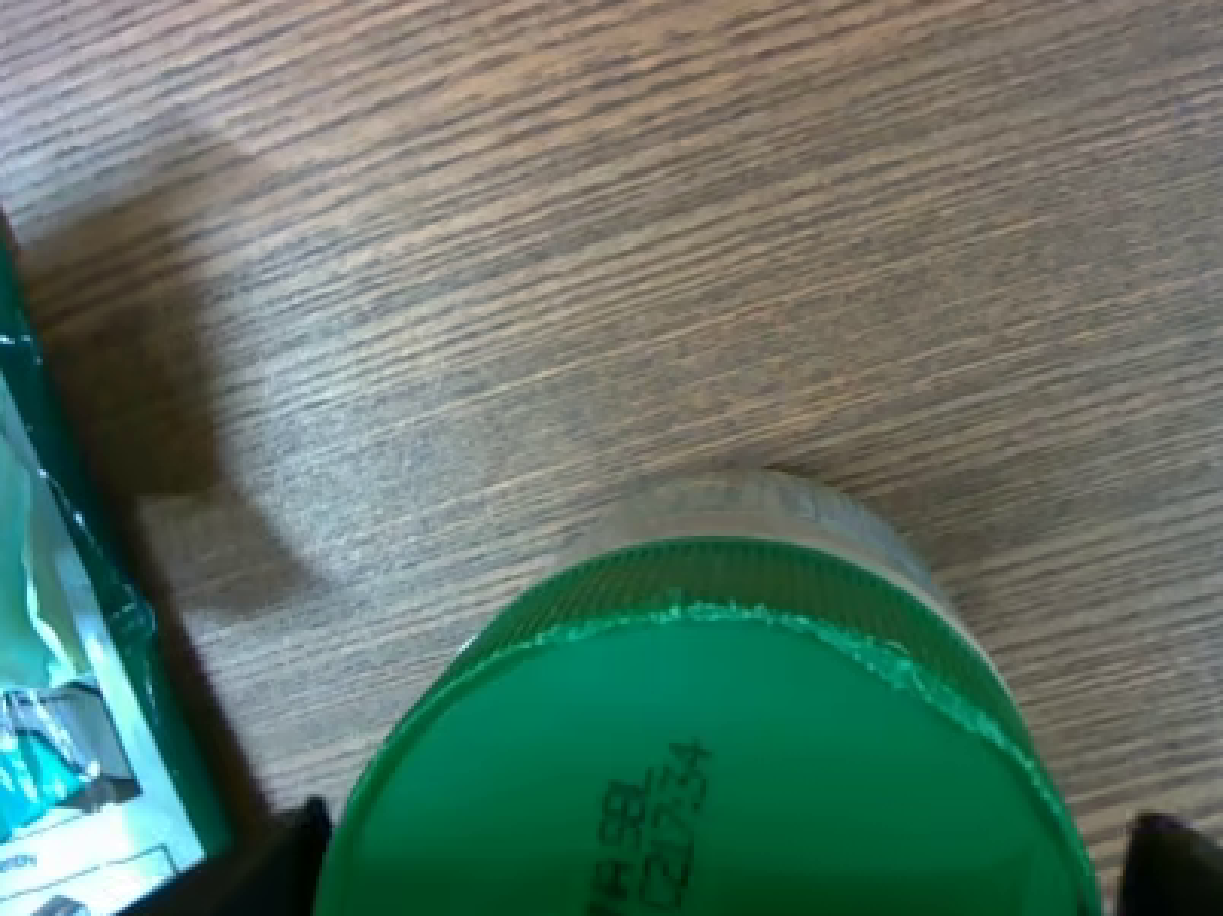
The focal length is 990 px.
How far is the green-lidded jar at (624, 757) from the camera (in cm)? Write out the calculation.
Physical size ~ 5.3 cm
Edge pixels: (375, 757), (1035, 757)
Apparent size = 1035 - 375 = 660 px
Distance = focal length * physical size / apparent size = 990 * 5.3 / 660 = 8.0 cm
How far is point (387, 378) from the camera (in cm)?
15.9
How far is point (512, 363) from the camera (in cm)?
15.7
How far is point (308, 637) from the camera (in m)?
0.166
